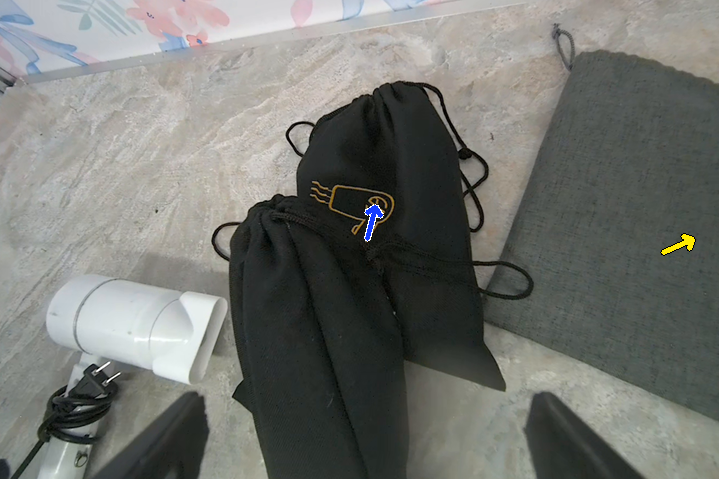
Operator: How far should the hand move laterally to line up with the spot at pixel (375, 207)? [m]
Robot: right: 0.001
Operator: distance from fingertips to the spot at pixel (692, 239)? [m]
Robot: 0.300
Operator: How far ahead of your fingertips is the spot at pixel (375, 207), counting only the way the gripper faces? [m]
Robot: 0.198
